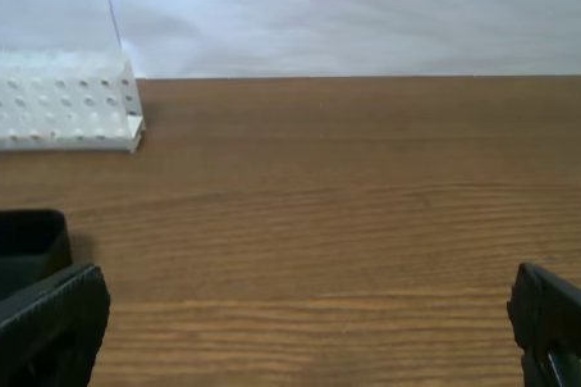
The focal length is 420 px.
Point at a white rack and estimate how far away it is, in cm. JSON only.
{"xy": [23, 99], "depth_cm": 41.1}
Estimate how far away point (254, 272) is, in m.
0.322
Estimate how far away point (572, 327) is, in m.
0.071
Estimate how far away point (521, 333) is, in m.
0.089
